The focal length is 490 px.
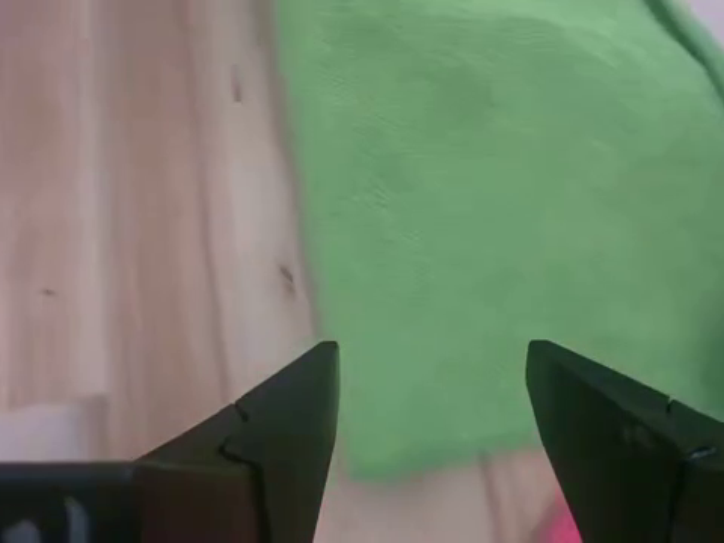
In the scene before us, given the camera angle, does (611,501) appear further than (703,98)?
No

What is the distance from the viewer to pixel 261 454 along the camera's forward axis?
6.0 cm

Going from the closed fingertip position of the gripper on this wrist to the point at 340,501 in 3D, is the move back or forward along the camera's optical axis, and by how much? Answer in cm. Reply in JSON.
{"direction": "forward", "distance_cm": 4.5}

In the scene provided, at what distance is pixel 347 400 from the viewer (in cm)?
16.2

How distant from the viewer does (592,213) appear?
0.601 ft

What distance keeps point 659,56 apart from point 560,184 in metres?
0.08

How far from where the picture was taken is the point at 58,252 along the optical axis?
0.533ft

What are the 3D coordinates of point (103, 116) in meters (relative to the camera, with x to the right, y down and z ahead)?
(-0.092, -0.055, 0.177)

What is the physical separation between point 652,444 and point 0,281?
18.0 centimetres

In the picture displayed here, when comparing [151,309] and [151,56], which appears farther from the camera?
[151,56]

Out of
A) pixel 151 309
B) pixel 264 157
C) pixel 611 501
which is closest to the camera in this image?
pixel 611 501

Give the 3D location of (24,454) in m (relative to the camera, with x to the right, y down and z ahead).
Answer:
(-0.098, 0.053, 0.145)

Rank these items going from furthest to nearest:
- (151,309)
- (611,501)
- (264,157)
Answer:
(264,157) > (151,309) > (611,501)

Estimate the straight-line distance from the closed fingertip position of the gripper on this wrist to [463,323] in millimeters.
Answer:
70

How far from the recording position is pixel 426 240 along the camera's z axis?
18.2cm

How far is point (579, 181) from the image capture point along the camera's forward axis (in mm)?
186

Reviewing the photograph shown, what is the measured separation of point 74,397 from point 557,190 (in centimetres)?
18.0

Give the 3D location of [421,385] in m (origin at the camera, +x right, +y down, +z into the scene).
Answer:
(0.021, 0.039, 0.167)

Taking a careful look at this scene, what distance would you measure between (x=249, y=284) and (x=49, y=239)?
0.07 m

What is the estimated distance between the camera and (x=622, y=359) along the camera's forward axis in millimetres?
173

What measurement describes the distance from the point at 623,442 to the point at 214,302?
0.13m

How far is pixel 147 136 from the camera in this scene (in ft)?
0.58

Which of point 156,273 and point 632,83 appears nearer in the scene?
point 156,273

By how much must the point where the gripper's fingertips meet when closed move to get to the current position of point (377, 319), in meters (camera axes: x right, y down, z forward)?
(-0.011, -0.002, 0.063)

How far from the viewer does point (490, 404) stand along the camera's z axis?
0.17m

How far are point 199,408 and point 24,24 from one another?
15.3 centimetres

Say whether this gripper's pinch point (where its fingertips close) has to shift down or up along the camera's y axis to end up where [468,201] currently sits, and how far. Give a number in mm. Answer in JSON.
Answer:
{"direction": "up", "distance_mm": 46}
